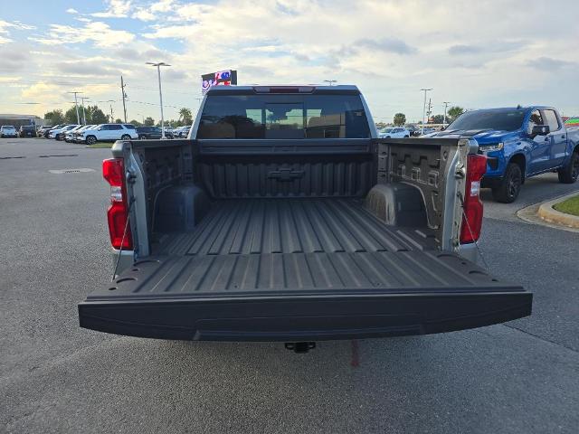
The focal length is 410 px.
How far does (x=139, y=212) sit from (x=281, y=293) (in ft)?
4.25

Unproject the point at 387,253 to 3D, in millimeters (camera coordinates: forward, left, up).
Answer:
(2834, -683, -255)

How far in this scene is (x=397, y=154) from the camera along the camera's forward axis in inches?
157

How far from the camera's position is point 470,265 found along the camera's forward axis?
2.56 meters

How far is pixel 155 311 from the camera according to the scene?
6.69 feet

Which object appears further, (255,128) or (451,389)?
(255,128)

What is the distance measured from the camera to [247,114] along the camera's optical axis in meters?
4.79

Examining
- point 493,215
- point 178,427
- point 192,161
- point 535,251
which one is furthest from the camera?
point 493,215

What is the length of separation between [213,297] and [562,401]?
237 centimetres

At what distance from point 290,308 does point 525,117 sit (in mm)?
9349

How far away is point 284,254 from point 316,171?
203 cm

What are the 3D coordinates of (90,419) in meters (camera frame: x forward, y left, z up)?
(2.52, 1.24, -1.25)

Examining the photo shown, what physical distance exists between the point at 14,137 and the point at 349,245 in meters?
76.5

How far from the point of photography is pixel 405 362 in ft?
10.3

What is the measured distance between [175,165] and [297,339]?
2.47 m

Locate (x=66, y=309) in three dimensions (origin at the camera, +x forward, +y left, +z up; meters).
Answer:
(4.04, 2.21, -0.92)

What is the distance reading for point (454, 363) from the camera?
122 inches

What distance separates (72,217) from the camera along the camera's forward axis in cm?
820

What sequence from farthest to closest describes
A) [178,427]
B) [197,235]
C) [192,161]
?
[192,161]
[197,235]
[178,427]

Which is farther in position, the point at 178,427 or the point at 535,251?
the point at 535,251

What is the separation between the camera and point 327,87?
475 cm

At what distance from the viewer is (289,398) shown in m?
2.73

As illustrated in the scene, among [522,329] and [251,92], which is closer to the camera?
[522,329]
